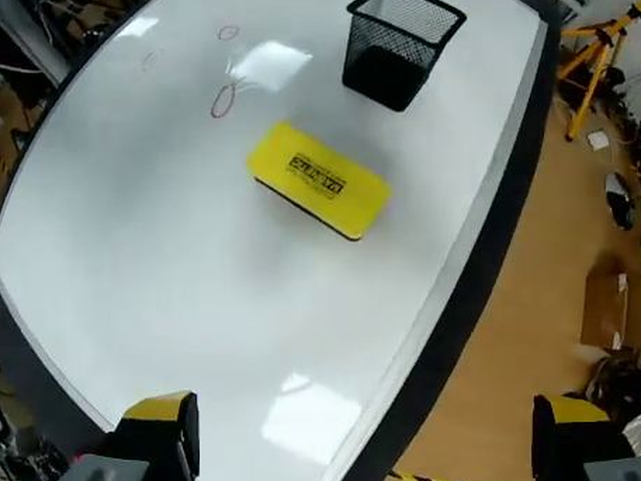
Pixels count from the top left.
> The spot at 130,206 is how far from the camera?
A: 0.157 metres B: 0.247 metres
B
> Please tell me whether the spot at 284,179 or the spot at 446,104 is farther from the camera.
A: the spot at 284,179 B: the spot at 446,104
B
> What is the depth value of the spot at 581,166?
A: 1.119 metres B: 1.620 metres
A
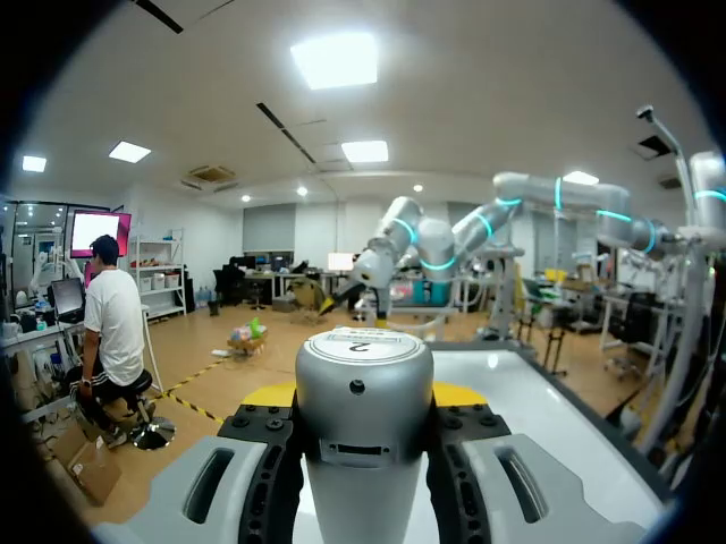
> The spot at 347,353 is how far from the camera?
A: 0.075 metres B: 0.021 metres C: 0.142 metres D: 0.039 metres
A
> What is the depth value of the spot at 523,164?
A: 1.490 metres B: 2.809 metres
B
